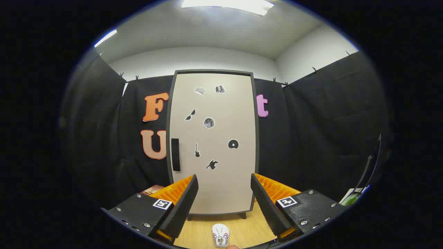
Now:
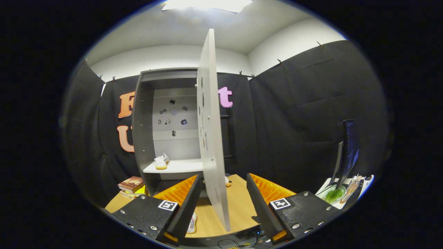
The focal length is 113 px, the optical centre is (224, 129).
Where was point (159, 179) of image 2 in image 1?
hidden
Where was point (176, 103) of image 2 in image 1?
hidden
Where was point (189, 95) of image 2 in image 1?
hidden
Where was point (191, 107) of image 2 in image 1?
hidden
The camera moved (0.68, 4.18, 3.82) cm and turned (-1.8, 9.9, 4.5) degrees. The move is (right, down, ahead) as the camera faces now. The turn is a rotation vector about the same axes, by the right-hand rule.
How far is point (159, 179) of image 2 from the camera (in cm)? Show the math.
In image 1: hidden, so can't triangulate
Estimated depth: about 62.8 cm
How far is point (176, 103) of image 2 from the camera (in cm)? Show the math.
In image 1: hidden, so can't triangulate
Estimated depth: about 78.5 cm
